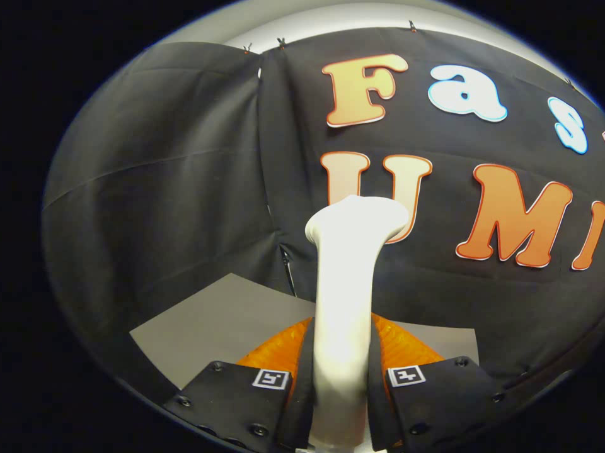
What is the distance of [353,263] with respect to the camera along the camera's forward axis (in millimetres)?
132

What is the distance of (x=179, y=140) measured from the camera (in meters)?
0.490

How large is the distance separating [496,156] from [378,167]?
1.183ft

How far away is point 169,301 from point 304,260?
1.900 feet

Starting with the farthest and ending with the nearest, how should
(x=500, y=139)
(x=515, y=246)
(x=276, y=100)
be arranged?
(x=276, y=100), (x=515, y=246), (x=500, y=139)

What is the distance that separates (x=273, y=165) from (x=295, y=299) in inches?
20.78

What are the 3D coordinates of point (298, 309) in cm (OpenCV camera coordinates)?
(-1.3, 17.8, 36.1)

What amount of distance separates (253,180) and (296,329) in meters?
0.679

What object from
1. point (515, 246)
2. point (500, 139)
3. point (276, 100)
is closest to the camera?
point (500, 139)

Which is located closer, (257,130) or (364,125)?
(364,125)

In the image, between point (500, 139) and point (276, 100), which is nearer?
point (500, 139)

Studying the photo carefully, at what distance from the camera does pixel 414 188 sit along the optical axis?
20.07 inches

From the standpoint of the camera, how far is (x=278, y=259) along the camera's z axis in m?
0.874

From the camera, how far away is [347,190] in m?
0.628

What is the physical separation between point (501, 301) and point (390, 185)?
60.5 cm

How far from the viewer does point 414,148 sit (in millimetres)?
474

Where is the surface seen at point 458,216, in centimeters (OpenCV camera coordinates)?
(42.8, -3.9, 45.5)

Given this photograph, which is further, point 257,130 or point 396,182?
point 257,130

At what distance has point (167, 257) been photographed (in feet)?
1.714

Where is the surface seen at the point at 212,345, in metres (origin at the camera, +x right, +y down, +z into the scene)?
(-0.157, 0.214, 0.257)

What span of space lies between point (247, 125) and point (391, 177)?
21.36 inches

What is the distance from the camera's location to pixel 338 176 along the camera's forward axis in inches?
24.70

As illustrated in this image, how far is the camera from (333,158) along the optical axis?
2.028ft
